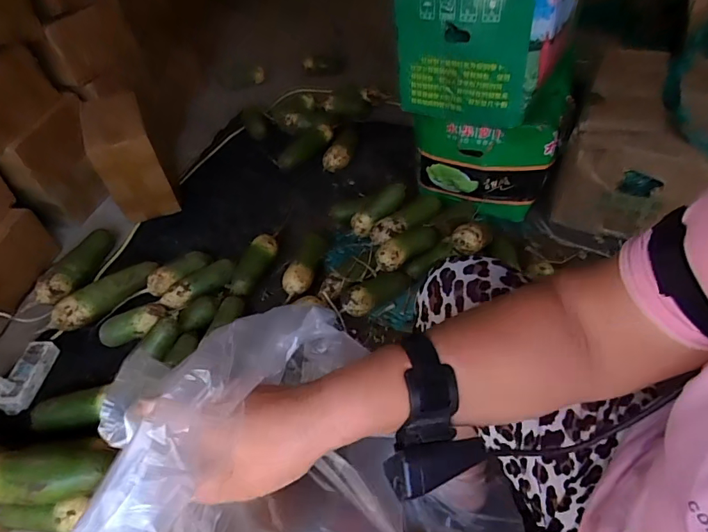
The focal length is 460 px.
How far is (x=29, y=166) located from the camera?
1039mm

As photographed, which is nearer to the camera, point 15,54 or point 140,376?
point 140,376

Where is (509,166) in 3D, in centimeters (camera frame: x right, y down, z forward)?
(34.4, -21.8, 101.2)

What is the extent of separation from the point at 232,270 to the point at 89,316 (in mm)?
314

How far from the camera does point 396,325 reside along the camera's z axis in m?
0.977

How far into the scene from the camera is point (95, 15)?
1023 mm

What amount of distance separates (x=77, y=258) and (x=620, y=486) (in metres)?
1.107

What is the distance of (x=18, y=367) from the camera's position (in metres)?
0.903

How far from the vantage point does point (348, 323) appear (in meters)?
0.974

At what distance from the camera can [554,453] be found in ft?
1.470

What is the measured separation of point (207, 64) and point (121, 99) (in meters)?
0.392

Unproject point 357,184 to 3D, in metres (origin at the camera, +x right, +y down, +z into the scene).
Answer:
(0.010, -0.221, 1.242)

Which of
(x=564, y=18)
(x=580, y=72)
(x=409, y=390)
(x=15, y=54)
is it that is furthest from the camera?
(x=580, y=72)

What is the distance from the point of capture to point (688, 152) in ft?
2.764

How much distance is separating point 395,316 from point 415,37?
547 millimetres

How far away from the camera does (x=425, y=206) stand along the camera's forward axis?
107.3 cm

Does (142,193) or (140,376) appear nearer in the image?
(140,376)

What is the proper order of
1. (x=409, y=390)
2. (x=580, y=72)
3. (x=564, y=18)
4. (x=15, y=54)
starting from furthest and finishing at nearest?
1. (x=580, y=72)
2. (x=15, y=54)
3. (x=564, y=18)
4. (x=409, y=390)

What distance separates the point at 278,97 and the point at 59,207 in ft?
2.219

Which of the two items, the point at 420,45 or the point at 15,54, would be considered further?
the point at 15,54

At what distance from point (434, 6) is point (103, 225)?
968 millimetres

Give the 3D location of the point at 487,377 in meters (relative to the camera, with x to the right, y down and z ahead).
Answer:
(0.096, 0.081, 0.331)

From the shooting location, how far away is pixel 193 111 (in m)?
1.371
